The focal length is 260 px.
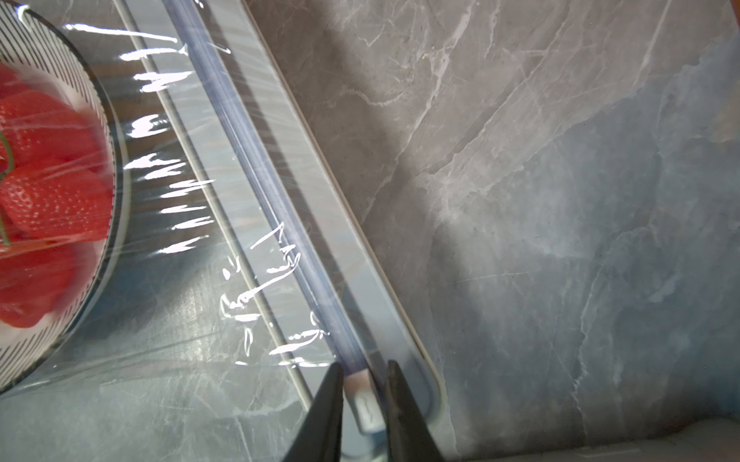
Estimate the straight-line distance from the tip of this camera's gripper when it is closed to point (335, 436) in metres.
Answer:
0.024

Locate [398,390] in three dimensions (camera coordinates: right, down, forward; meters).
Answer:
(0.012, 0.049, 0.083)

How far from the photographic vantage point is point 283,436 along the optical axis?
6.27 inches

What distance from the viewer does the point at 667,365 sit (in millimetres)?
163

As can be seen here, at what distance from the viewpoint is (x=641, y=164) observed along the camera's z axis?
0.557 feet

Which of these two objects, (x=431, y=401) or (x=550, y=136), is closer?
(x=431, y=401)

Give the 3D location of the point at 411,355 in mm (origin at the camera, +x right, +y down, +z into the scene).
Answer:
(24, 59, 125)

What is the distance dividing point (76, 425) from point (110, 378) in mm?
33

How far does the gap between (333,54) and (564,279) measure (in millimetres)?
203

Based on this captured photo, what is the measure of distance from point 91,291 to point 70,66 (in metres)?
0.112

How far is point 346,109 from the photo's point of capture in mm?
171

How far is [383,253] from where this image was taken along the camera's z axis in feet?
0.543

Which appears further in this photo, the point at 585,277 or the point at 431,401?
the point at 585,277

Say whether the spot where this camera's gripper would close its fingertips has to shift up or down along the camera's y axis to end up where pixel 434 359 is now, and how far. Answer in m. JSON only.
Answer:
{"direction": "down", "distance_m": 0.028}

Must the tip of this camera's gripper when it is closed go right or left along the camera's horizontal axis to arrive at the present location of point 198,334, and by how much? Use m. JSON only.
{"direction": "left", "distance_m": 0.103}

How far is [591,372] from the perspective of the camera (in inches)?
6.39

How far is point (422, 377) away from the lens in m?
0.128

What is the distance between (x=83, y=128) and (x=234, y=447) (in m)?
0.189

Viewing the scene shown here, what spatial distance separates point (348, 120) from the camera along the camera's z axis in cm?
17.1

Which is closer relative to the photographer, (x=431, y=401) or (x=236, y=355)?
(x=431, y=401)

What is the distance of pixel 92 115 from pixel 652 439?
1.214 feet

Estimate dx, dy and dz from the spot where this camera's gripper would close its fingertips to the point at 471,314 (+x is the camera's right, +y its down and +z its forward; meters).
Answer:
(0.069, 0.002, 0.069)

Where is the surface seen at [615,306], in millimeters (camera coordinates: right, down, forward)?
(161, 48, 165)

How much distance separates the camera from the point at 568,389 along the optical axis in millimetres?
162
